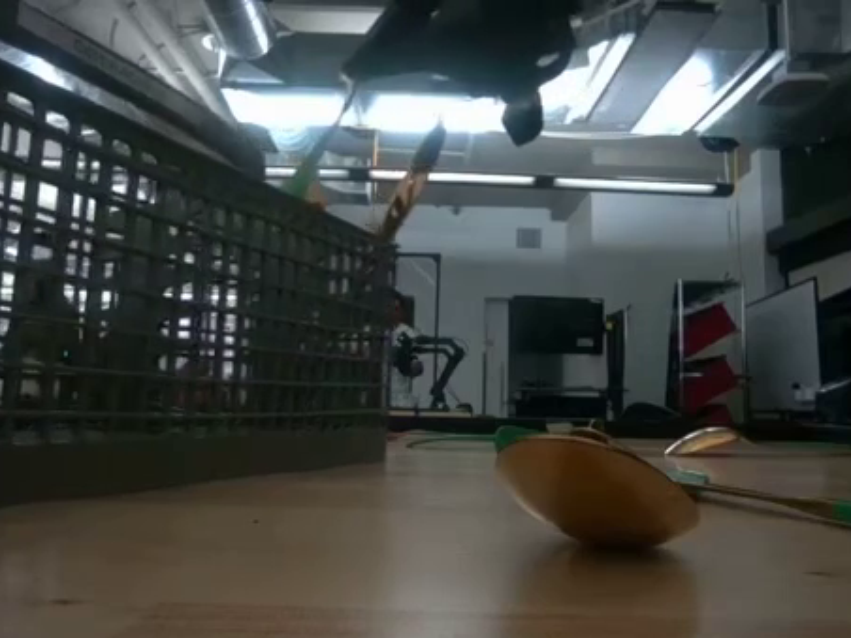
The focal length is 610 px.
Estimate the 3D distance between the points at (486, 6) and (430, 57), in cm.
8.9
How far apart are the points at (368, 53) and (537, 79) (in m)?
0.120
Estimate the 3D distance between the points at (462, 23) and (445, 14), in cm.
1.2
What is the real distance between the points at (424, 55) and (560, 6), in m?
0.084
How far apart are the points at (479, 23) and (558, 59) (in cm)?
5.6
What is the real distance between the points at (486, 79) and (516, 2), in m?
0.038
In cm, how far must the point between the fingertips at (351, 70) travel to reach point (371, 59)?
2.2
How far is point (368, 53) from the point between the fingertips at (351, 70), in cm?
2.3
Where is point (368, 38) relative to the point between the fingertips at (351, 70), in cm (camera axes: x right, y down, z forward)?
1.3, -1.1, -2.0
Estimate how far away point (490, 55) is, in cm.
30.2
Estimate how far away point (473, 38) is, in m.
0.297
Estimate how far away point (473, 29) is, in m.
0.293
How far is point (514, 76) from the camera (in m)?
0.307
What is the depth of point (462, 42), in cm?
30.1
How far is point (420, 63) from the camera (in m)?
0.378
